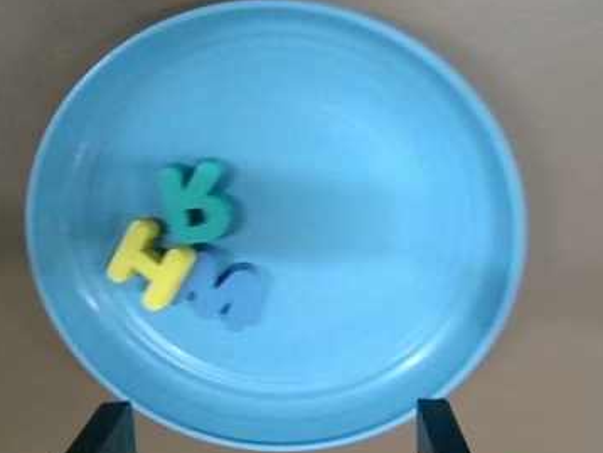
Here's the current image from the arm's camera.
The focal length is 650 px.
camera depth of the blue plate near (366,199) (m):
0.272
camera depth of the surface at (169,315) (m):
0.296
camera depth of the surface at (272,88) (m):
0.254
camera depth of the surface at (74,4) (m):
0.250
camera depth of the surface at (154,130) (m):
0.262
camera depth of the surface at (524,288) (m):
0.291
